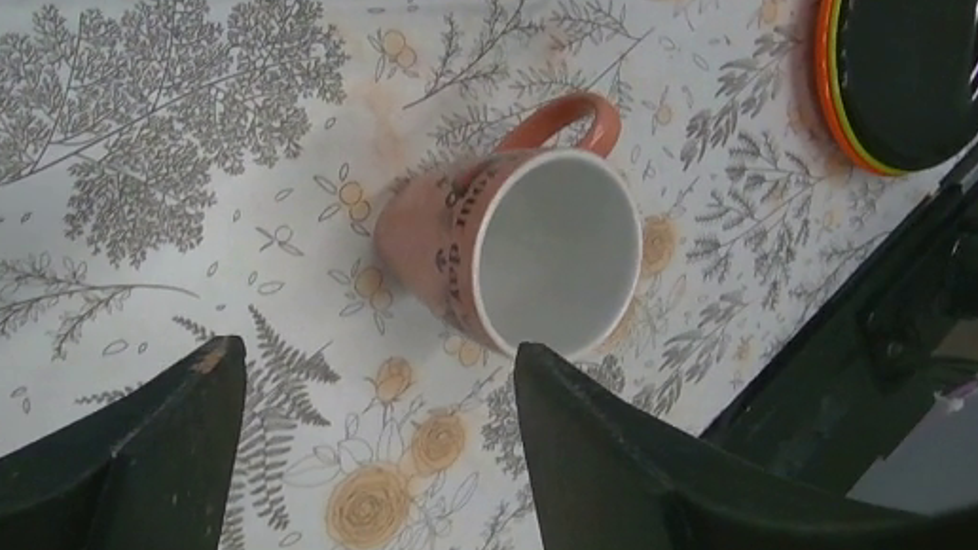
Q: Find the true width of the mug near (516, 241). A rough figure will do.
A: 75 millimeters.
